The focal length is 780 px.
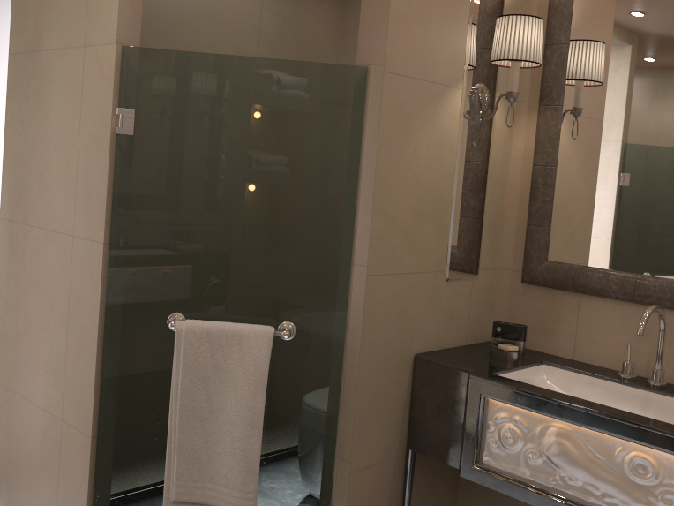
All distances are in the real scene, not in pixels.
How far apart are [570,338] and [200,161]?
3.61 meters

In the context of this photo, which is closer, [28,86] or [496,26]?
[496,26]

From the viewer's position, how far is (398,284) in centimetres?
259

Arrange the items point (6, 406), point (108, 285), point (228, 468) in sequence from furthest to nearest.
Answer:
point (108, 285), point (6, 406), point (228, 468)

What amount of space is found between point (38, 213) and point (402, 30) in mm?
1448

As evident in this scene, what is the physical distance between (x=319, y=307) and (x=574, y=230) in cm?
306

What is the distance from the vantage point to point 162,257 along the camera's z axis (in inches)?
223

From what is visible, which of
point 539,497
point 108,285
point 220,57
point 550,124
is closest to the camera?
point 539,497

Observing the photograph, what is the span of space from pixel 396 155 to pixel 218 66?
370 centimetres

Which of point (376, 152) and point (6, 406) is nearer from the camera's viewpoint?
point (376, 152)

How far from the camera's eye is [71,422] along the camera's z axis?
8.70 feet

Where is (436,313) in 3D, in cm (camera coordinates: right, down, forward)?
(35, 21, 277)

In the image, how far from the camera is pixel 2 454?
305cm

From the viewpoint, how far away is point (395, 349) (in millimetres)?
2627

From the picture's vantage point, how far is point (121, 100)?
544 centimetres

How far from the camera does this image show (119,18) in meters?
2.43

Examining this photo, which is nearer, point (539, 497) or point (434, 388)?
point (539, 497)

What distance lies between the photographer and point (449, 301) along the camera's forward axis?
2814 mm

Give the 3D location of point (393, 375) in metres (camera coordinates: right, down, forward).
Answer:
(0.19, 0.41, 2.64)

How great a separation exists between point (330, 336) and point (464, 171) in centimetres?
297

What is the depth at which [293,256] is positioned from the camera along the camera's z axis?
5.71 metres

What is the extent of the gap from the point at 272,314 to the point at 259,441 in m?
3.19

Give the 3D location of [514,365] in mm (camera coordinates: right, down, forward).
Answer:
(600, 378, 2657)
